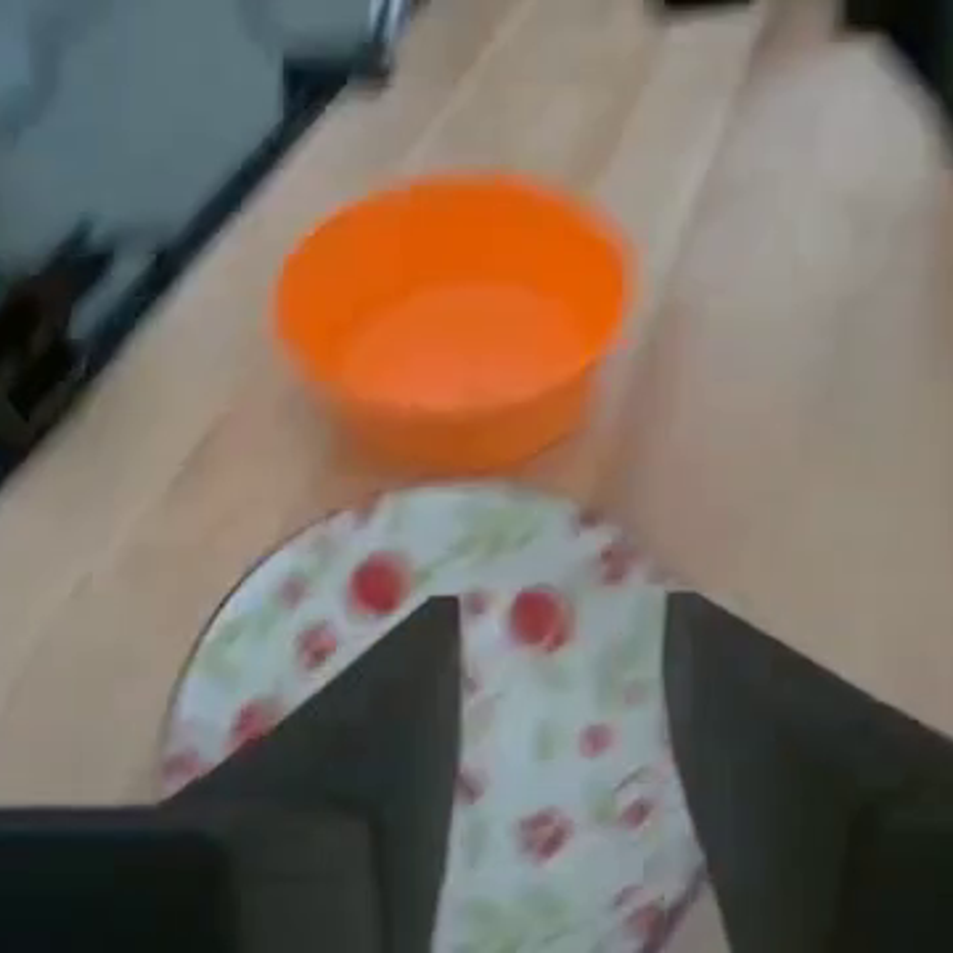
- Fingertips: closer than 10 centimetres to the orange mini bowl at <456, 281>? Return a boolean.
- false
